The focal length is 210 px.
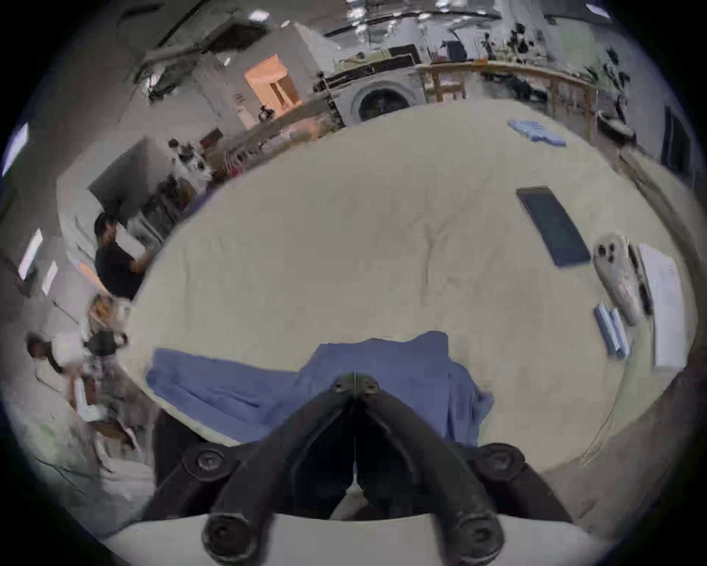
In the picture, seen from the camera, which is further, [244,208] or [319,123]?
[319,123]

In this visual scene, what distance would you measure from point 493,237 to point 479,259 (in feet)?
0.158

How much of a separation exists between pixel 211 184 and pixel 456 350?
13.965ft

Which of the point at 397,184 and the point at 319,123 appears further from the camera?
the point at 319,123

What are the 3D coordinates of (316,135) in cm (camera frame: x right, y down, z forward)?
(-30.3, -119.6, 140.8)

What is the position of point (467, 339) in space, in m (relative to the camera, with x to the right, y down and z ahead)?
(0.125, 0.061, 0.203)

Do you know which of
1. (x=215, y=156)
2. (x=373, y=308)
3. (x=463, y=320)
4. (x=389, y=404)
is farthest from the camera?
(x=215, y=156)

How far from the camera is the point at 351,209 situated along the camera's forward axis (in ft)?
1.292

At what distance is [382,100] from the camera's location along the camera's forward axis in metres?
1.045

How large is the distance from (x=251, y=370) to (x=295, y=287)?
151 millimetres

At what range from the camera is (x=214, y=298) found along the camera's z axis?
40.1cm

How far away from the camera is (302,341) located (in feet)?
0.904

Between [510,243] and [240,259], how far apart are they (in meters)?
0.527

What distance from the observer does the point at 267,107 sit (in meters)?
2.576

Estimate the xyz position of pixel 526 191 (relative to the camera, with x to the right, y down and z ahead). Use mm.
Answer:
(306, -163, 264)

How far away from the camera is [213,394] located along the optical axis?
0.256 meters

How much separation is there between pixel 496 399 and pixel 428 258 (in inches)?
7.75

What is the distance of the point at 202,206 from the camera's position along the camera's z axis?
2.979 feet

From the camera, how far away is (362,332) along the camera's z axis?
25.3cm

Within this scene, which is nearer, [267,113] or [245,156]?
[267,113]

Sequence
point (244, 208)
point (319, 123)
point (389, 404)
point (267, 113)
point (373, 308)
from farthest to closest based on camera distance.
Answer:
1. point (267, 113)
2. point (319, 123)
3. point (244, 208)
4. point (373, 308)
5. point (389, 404)

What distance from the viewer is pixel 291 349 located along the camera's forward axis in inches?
10.84

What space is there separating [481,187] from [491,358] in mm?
295
